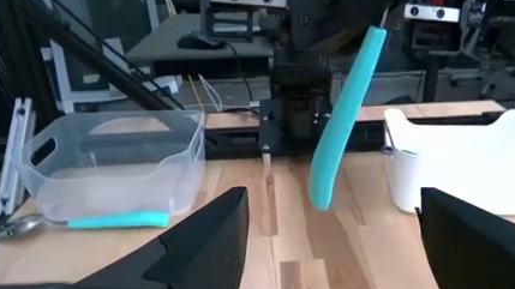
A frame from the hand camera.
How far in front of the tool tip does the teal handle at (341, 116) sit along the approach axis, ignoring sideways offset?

Around 10.1 cm to go.

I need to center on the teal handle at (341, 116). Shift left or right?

Right, I think.

